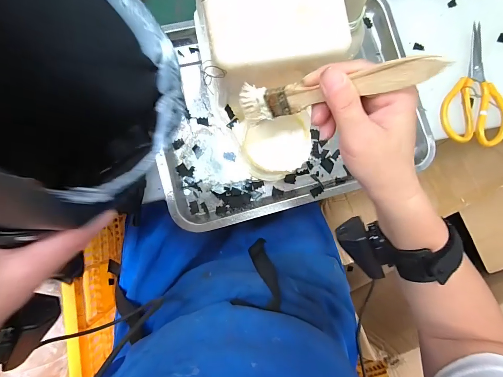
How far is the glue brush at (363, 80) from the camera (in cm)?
20.1
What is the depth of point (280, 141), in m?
0.34
